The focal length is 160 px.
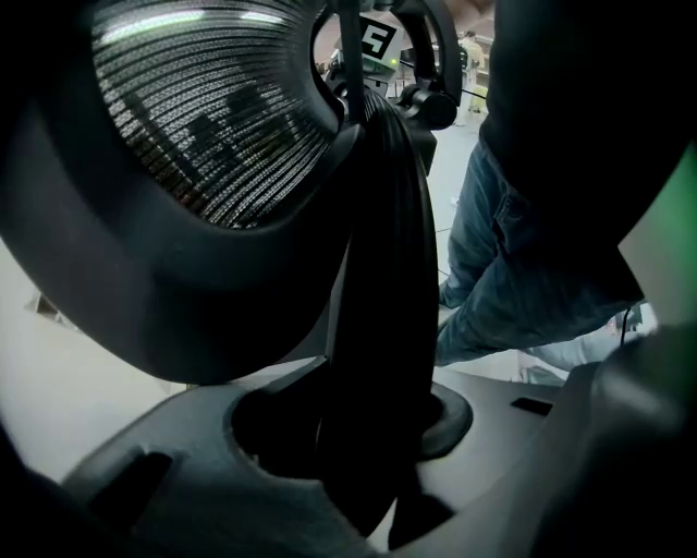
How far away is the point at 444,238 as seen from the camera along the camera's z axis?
116.2 cm

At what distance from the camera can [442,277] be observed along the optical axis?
3.557 feet
